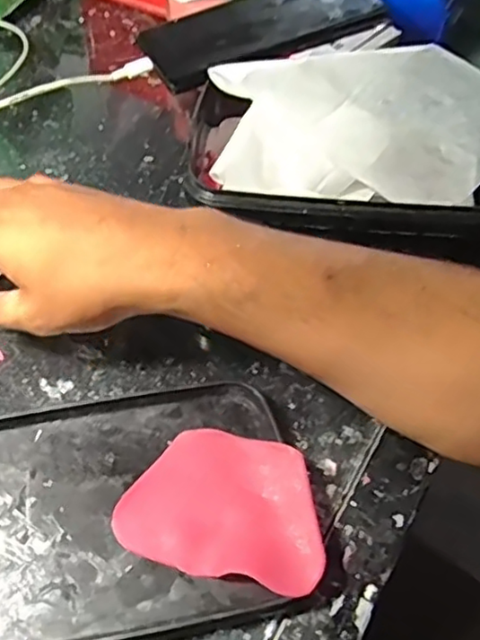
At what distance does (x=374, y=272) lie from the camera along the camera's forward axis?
304 millimetres

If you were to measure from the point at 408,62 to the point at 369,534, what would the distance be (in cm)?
27.5

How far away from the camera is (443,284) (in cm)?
30.6

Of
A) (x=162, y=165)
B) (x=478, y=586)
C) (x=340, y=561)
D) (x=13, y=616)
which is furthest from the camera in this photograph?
(x=478, y=586)

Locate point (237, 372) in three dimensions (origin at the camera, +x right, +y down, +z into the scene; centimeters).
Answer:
(-0.2, 3.0, 36.0)

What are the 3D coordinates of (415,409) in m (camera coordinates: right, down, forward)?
(0.082, 0.043, 0.305)

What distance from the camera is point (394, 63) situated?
0.40 metres

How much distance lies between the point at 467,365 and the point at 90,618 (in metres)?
0.20

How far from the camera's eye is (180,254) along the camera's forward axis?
0.29 m

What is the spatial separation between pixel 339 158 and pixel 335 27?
143 millimetres

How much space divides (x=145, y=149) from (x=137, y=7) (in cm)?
20.7

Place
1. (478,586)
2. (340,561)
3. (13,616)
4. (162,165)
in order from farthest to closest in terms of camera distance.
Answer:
(478,586) > (162,165) > (340,561) > (13,616)

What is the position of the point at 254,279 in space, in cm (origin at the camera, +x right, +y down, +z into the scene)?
(0.6, -1.8, 28.9)

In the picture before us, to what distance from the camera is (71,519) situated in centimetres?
29.5

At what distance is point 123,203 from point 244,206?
2.67 inches

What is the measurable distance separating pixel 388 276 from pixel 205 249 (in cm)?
8.7

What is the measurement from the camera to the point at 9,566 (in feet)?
0.92

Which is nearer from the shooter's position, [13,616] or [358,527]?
[13,616]

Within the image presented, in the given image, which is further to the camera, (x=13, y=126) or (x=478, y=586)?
(x=478, y=586)

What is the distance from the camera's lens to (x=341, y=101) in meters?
0.39

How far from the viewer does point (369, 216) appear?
0.34 m

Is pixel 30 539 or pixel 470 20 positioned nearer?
pixel 30 539

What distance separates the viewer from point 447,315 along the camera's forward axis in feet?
0.97
